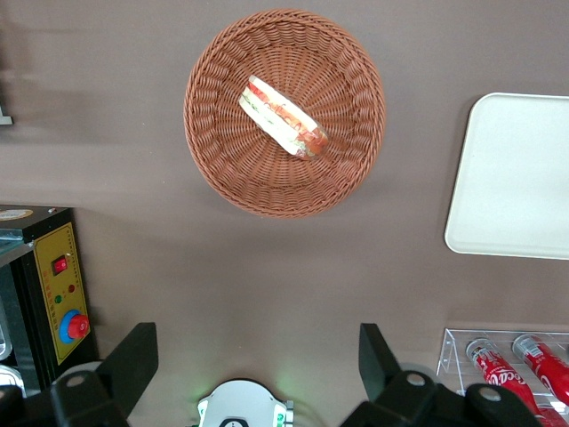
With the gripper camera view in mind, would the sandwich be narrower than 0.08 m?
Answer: yes
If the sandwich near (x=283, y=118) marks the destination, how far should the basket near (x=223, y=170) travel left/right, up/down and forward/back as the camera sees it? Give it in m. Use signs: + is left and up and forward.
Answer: [-0.096, 0.054, -0.098]
